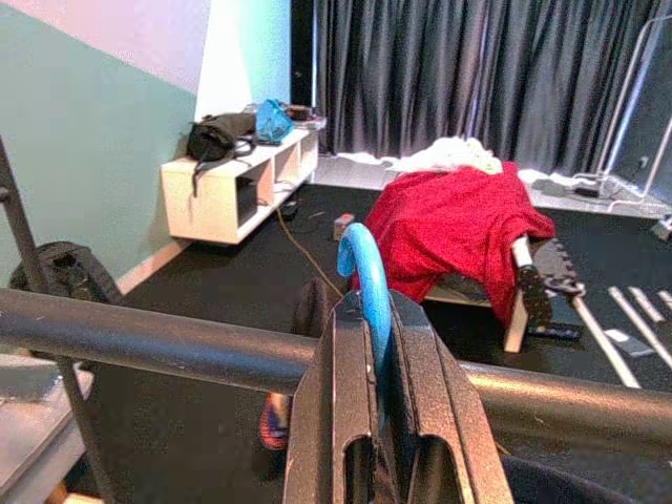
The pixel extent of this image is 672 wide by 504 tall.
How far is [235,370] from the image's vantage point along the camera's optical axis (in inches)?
4.68

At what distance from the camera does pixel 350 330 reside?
8.2 centimetres

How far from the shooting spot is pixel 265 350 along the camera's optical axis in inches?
4.76

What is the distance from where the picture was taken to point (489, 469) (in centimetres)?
6.1

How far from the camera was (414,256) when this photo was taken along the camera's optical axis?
4.160 feet

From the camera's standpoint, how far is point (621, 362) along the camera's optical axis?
1477 millimetres

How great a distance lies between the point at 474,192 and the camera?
149.4 centimetres

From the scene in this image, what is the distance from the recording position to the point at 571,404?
114mm

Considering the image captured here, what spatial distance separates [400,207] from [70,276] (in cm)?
108.8

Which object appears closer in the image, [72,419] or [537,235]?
[72,419]

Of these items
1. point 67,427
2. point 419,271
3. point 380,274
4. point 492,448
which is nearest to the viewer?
point 492,448

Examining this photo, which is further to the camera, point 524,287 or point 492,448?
point 524,287

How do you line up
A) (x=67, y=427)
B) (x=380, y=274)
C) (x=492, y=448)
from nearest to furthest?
(x=492, y=448), (x=380, y=274), (x=67, y=427)

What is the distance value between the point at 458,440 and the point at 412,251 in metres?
1.235

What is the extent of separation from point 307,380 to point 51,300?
0.367 feet

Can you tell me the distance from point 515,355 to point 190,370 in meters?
1.546

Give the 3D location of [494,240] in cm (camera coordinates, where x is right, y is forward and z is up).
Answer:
(47.3, 125.0, 1.4)

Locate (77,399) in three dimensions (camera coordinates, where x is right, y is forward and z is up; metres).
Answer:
(-0.376, 0.608, -0.225)

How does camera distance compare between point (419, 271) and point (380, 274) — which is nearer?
point (380, 274)

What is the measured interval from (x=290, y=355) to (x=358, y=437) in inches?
2.26

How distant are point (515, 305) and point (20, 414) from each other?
1213mm

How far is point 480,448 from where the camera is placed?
0.064 metres

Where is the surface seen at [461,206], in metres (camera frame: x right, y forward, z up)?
(0.431, 1.435, 0.135)
